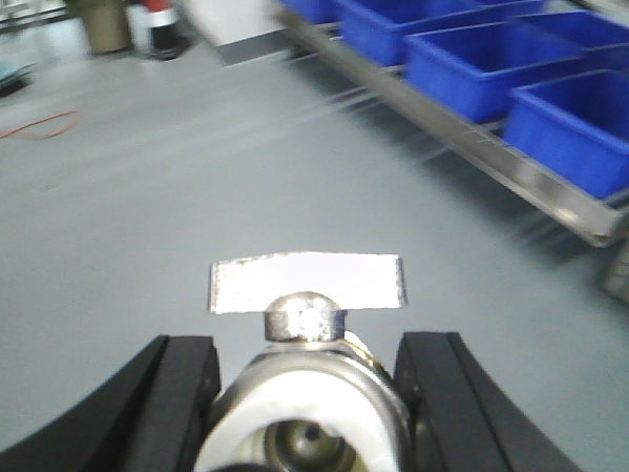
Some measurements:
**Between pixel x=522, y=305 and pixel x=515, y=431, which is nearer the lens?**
Pixel x=515, y=431.

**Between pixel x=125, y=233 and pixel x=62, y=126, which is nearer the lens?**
Pixel x=125, y=233.

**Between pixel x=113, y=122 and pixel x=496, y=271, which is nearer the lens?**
Pixel x=496, y=271.

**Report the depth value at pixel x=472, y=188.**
Approx. 6.1 ft.

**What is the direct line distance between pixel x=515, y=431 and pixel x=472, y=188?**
Approx. 6.1 ft.

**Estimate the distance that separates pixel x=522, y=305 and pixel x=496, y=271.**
Approx. 0.4 ft.

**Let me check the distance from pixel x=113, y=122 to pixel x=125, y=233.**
Approx. 2.5 ft.

